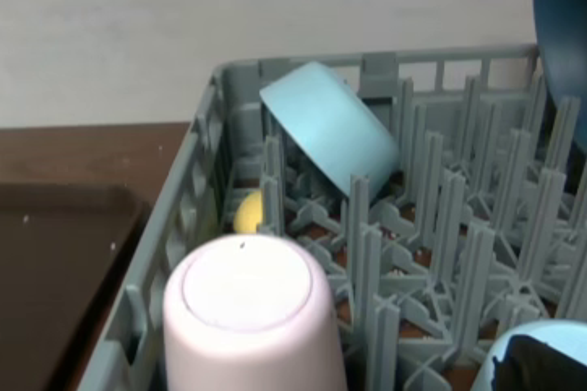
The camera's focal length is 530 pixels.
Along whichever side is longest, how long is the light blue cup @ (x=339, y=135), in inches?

It's about 3.9 in long.

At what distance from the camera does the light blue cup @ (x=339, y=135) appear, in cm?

34.6 cm, roughly.

